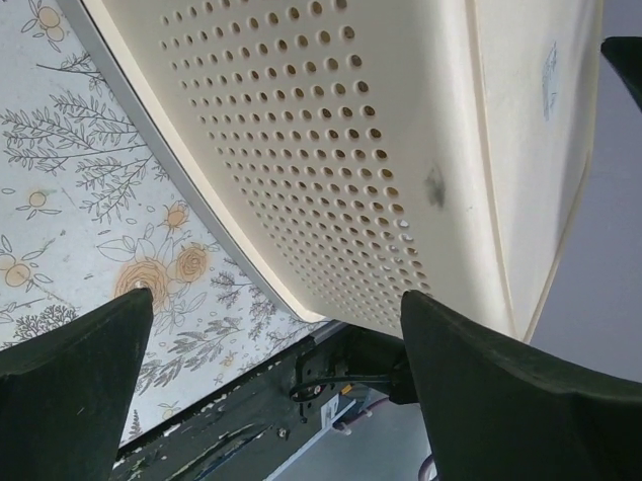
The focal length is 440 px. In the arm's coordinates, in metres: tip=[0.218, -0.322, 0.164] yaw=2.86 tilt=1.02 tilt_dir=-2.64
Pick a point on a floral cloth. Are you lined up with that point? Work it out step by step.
Floral cloth: pixel (23, 217)
Spot straight below the gripper: (74, 234)
Gap right in the picture ≈ -0.026 m
Gap up in the picture ≈ 0.013 m
Picture right, in the arm's axes = (cos(yaw), sin(yaw)) = (cos(2.86), sin(2.86)) = (-0.961, 0.278)
Picture up, in the arm's axes = (-sin(yaw), cos(yaw)) = (-0.278, -0.961)
Move = gap right · picture right + gap up · picture up = -0.026 · (-0.961, 0.278) + 0.013 · (-0.278, -0.961) = (0.021, -0.020) m
New position = tip + move = (0.218, -0.322) + (0.021, -0.020) = (0.239, -0.342) m
Length of the move = √(0.021² + (-0.020)²) = 0.029 m
Lined up (within 0.02 m)? 0.029 ≥ 0.02, so no
